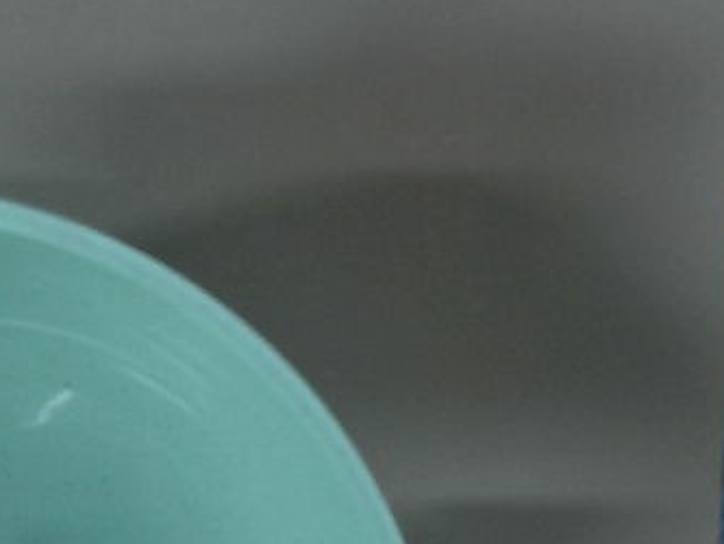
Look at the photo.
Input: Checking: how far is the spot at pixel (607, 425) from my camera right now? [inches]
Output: 7.3 in
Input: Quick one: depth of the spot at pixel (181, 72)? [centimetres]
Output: 17.8 cm
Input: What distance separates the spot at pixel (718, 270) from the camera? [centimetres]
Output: 18.4 cm
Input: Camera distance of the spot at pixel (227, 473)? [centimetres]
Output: 16.6 cm
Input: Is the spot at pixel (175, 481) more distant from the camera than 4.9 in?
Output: yes
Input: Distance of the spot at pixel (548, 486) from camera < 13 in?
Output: yes
